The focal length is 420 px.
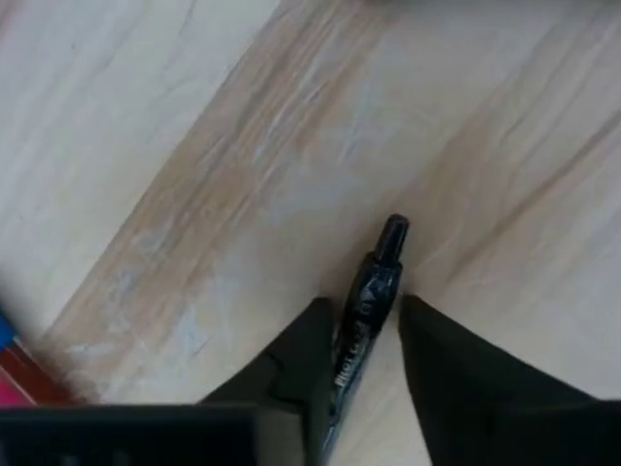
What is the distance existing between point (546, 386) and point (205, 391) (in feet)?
0.226

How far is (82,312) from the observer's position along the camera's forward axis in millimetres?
89

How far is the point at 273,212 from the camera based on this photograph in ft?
0.255

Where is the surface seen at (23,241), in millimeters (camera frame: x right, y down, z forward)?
(-57, 2, 84)

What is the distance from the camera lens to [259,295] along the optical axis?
3.30 inches

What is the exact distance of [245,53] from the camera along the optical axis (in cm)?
6.9

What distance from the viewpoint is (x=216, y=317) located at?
8.7 centimetres

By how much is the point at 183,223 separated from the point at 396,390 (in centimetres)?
5.5

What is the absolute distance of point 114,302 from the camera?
88mm

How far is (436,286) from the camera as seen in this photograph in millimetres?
81

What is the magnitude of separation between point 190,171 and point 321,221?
2.5 cm

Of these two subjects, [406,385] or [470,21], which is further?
[406,385]

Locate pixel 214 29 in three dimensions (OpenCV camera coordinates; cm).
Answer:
(-1.6, -3.3, 6.8)

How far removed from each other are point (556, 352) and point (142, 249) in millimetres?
87

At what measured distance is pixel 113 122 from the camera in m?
0.075
